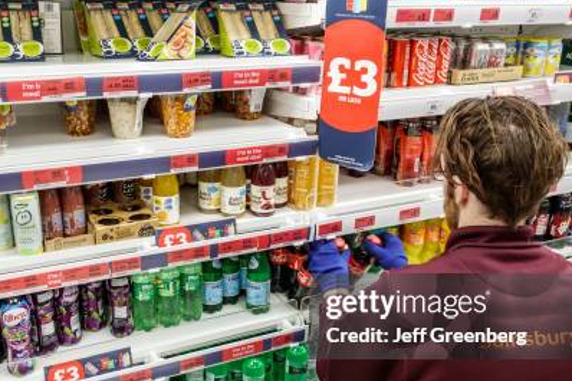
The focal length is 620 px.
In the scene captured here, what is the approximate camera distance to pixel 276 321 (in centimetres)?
254

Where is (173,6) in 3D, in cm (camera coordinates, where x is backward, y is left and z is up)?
(-236, 43, 70)

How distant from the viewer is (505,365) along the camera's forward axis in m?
1.29

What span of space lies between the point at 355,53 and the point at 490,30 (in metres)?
1.71

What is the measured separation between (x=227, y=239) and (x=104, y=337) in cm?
61

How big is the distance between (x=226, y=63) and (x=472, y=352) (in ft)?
4.25

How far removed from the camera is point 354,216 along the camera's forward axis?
101 inches

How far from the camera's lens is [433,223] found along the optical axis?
9.77 ft

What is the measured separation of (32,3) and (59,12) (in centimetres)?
14

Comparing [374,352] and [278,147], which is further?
[278,147]

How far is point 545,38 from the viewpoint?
311 cm

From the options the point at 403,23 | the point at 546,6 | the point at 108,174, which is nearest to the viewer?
the point at 108,174

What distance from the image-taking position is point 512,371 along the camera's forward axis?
129 cm

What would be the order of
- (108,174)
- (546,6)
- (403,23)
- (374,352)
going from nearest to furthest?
(374,352)
(108,174)
(403,23)
(546,6)

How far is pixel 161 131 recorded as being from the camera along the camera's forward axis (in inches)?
90.4

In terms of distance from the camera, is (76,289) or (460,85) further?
(460,85)

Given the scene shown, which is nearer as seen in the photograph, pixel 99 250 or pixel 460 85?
pixel 99 250

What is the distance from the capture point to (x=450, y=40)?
2.79 metres

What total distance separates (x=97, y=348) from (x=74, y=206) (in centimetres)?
54

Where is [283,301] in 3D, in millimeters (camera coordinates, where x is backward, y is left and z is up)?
(-2706, 11, -485)

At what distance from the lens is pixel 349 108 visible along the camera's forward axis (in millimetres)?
2200

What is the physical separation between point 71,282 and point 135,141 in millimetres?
536

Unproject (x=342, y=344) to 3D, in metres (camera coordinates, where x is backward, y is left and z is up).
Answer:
(-1.42, -0.13, -0.35)
